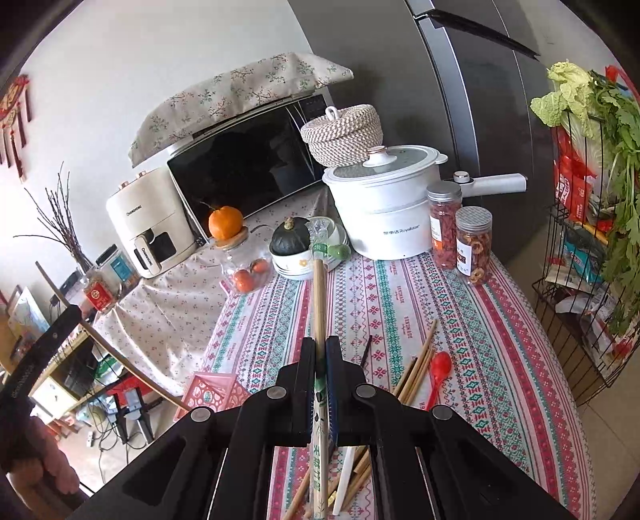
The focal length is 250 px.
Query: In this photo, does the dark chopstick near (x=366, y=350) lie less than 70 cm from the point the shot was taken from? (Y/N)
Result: Y.
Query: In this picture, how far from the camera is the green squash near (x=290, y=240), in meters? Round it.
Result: 0.48
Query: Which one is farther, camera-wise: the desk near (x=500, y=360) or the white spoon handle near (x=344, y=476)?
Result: desk
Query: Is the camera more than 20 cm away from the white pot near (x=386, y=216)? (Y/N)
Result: Y.
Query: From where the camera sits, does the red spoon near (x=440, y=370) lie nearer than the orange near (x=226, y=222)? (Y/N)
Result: Y.
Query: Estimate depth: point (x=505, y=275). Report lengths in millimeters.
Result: 333
